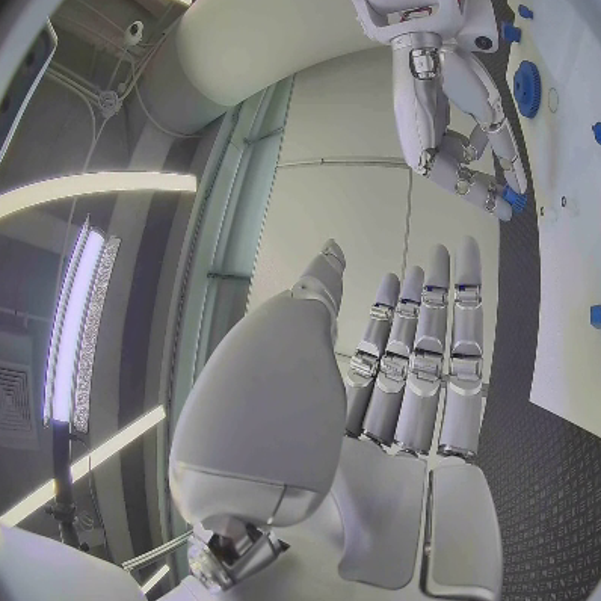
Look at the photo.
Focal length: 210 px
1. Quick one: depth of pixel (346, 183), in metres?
Maybe 0.954 metres.
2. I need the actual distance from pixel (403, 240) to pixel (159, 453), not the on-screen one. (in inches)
roughly 92.8 inches
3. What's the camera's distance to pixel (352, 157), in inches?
The camera is 37.2 inches from pixel (352, 157).
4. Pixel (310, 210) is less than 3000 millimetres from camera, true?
Yes.
